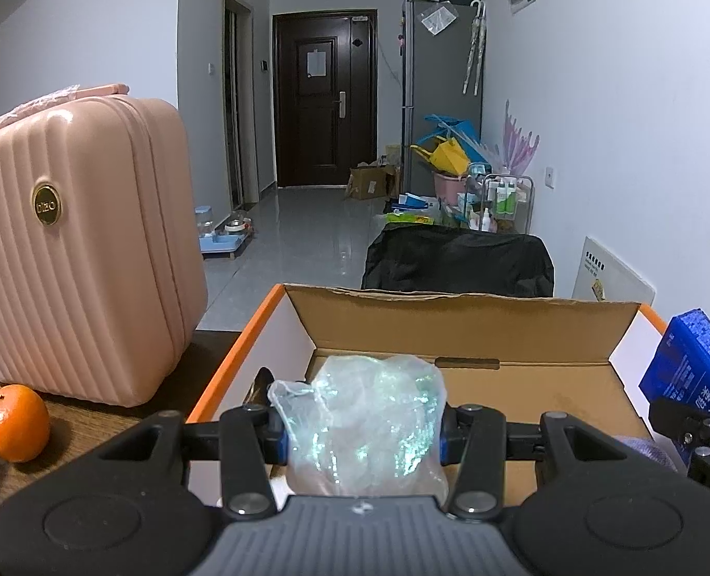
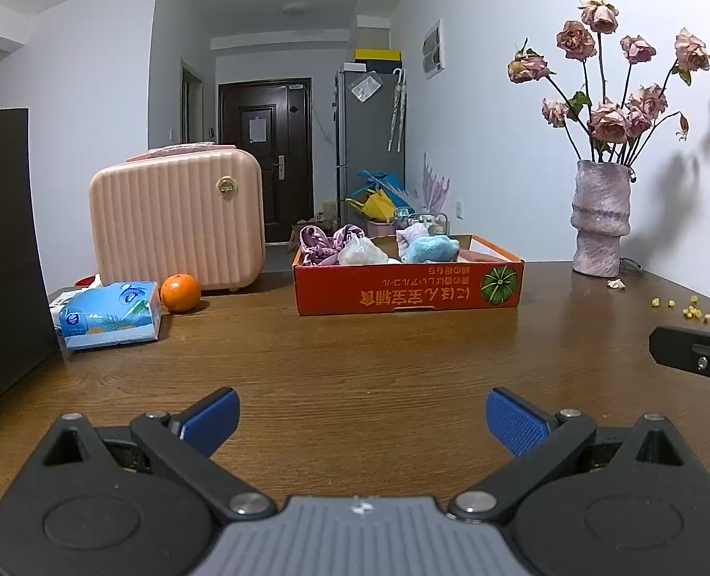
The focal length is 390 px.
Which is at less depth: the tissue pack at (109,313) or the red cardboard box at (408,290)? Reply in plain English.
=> Closer: the tissue pack
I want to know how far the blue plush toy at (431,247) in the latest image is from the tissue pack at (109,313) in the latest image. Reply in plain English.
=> Best guess: 0.48 m.
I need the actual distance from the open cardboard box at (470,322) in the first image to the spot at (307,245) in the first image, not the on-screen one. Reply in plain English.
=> Approximately 2.54 m.
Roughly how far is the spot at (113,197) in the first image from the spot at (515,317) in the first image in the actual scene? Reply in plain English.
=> 0.32 m or so.
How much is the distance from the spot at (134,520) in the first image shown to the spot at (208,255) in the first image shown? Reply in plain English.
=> They're about 2.79 m apart.
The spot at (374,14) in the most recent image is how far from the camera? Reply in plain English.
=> Roughly 3.23 m.
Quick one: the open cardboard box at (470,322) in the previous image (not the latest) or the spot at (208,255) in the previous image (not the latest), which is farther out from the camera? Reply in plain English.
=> I'd go with the spot at (208,255) in the previous image (not the latest).
